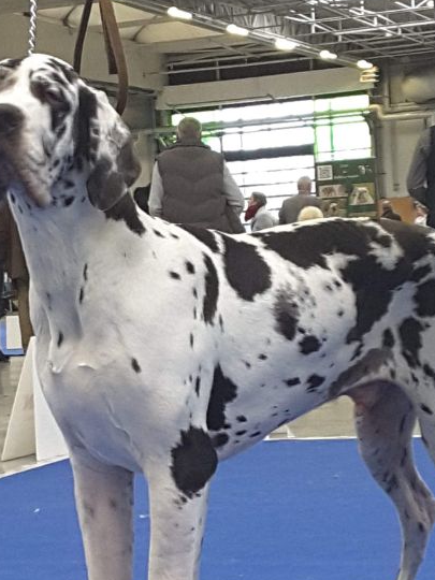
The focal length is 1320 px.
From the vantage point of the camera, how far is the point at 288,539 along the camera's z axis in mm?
4838

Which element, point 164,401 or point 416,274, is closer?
point 164,401

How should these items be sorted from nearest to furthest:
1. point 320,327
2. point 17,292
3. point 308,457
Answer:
point 320,327 → point 308,457 → point 17,292

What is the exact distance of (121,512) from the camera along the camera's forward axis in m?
2.98

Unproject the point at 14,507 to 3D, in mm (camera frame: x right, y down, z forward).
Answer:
(-910, 974, 5882)

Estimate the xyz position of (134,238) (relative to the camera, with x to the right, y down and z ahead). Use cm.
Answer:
(-18, -11, 288)

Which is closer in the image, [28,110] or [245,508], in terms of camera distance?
[28,110]

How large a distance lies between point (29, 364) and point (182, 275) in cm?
422

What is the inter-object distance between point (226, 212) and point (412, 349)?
18.4ft

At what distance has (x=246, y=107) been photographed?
34430 mm

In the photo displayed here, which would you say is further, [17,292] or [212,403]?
[17,292]

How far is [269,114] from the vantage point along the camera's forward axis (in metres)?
34.5

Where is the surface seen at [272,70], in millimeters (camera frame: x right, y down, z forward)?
(1407, -5630, 34566)

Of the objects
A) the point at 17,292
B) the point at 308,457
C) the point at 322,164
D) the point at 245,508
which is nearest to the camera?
the point at 245,508

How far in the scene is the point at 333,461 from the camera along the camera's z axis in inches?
264

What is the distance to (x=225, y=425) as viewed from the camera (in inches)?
120

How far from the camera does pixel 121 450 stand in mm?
2839

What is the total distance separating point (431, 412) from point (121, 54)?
1.23 m

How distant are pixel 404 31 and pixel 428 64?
3.28m

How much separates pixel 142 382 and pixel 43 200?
1.39 feet

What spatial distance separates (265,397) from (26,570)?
1.75m

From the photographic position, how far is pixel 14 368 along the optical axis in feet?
48.8

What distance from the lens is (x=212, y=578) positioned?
169 inches
